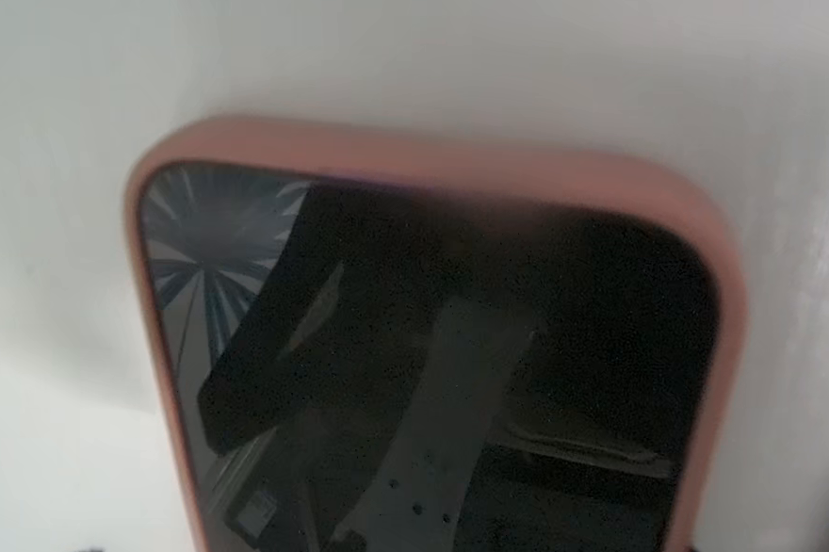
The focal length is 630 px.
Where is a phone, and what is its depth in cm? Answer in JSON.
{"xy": [447, 327], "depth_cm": 7.6}
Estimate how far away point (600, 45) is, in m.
0.067
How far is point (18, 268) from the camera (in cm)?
11.0
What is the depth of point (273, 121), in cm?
8.2
